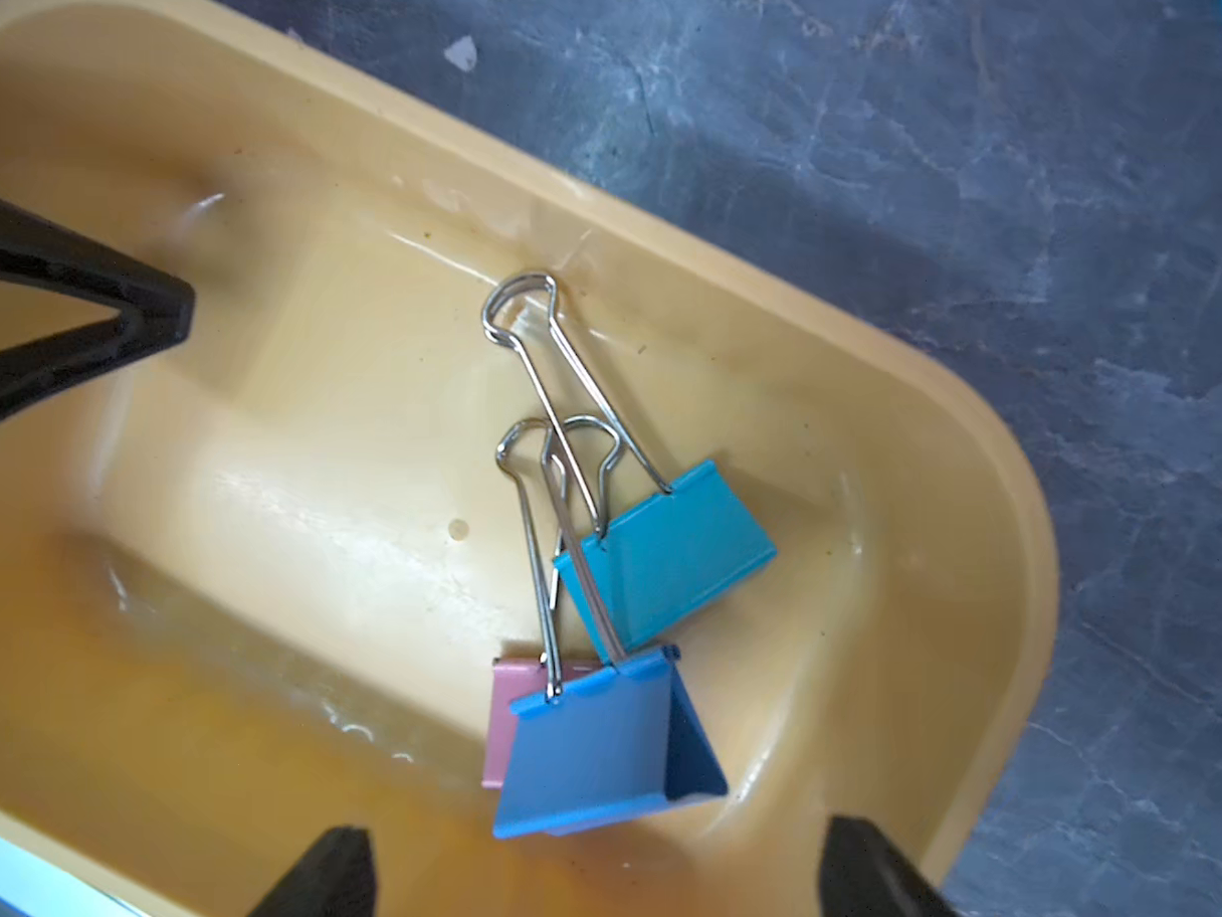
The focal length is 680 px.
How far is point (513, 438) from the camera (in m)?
0.20
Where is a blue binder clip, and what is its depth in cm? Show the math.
Pixel: (683, 545)
Edge pixels: (485, 304), (694, 610)
Size in the image = √((694 - 485)² + (610 - 304)²) = 371 px
Actual size ≈ 9.9 cm
Distance from the camera = focal length × actual size / size in the image = 680 × 9.9 / 371 = 18.1 cm
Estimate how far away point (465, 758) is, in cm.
20.7
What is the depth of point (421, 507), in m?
0.20
